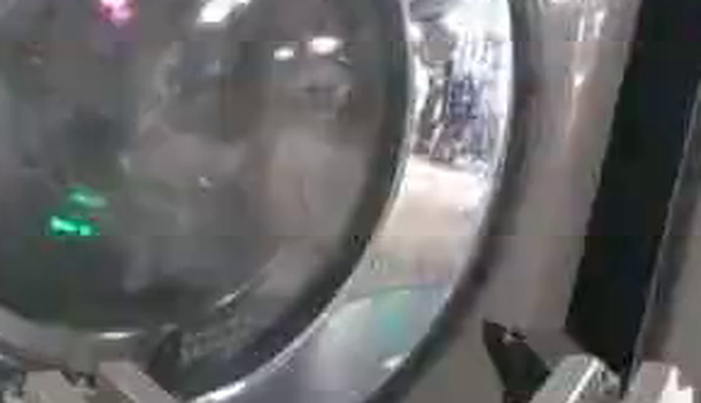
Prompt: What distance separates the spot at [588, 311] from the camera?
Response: 65.9 cm

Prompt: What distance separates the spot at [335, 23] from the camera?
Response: 54.9 cm

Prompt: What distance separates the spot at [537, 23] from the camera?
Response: 55.1 cm

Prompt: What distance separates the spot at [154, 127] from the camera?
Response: 56.2 cm

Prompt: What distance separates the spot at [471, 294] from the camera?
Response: 59.6 cm

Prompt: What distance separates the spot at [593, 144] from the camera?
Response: 58.9 cm

